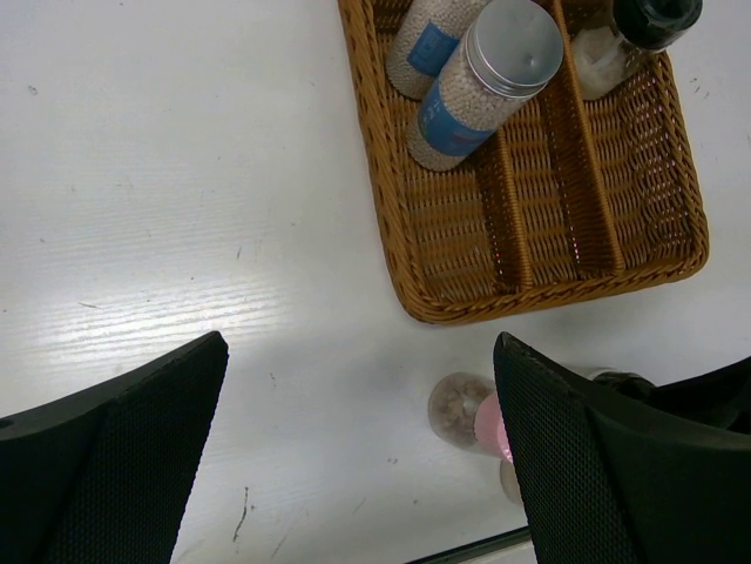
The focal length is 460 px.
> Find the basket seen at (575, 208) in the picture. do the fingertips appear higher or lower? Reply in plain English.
In the picture, the fingertips appear lower than the basket seen at (575, 208).
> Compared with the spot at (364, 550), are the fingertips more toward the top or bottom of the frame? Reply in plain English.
The fingertips are closer to the top edge than the spot at (364, 550).
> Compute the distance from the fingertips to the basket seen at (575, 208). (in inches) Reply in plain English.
Measured from the fingertips, the basket is 13.6 inches away.
